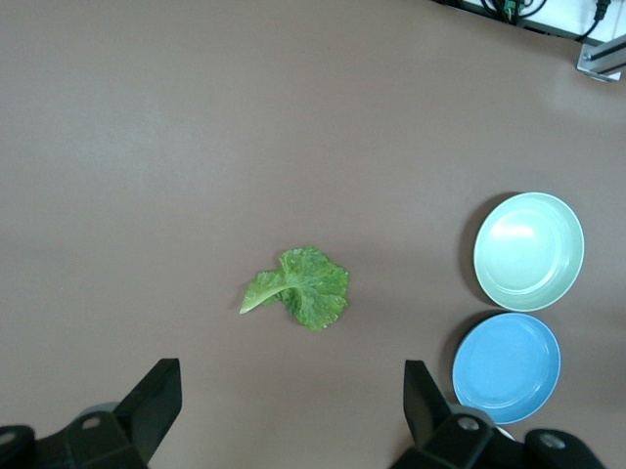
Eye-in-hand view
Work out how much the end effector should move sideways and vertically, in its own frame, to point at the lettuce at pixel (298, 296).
left 0.017 meters and down 0.064 meters
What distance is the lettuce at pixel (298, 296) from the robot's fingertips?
0.422 meters
